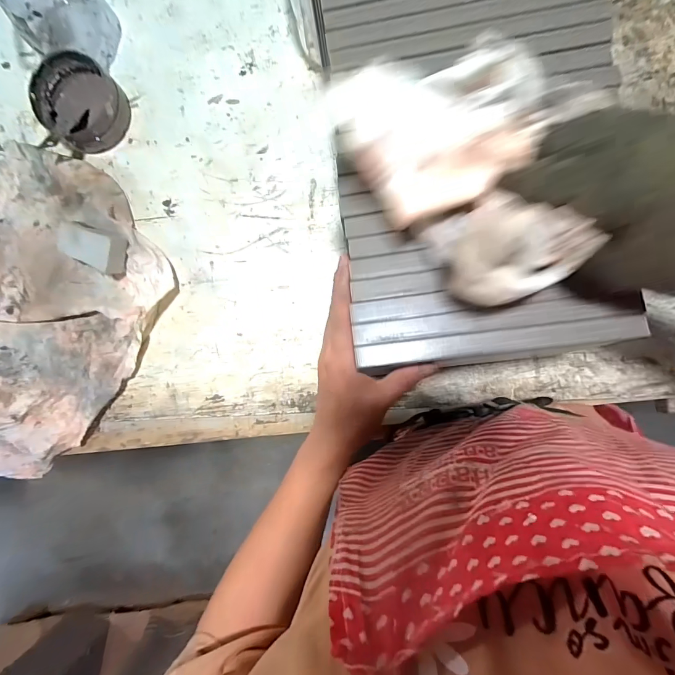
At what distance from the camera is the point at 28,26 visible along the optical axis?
42.2cm

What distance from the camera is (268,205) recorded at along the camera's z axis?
1.360 ft

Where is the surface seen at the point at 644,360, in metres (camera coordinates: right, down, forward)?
(0.318, 0.024, 0.371)

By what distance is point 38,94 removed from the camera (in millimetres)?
406

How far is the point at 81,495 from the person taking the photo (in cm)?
146.6

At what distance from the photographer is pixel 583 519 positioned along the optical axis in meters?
0.130

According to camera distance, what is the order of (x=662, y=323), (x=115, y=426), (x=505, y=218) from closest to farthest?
(x=505, y=218), (x=662, y=323), (x=115, y=426)

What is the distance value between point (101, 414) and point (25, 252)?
213mm

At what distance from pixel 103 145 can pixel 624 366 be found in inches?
25.21

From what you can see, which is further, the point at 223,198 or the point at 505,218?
the point at 223,198

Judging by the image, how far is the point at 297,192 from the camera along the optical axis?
16.18 inches

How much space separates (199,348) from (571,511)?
0.377 meters

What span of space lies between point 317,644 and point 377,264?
212mm

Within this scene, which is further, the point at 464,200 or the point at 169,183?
the point at 169,183

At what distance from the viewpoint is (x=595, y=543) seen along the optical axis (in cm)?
11.9

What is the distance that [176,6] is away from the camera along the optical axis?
1.425ft

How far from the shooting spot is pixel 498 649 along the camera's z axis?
129mm

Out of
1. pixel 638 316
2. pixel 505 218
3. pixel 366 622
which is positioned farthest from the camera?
pixel 638 316

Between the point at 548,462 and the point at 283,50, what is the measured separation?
1.625 ft

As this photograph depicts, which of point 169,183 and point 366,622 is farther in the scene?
point 169,183

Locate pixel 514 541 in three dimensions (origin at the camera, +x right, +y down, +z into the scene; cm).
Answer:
(6.7, 7.7, 13.5)

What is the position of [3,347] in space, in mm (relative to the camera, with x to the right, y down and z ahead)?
(-401, 12, 429)

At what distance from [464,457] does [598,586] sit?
0.259 feet
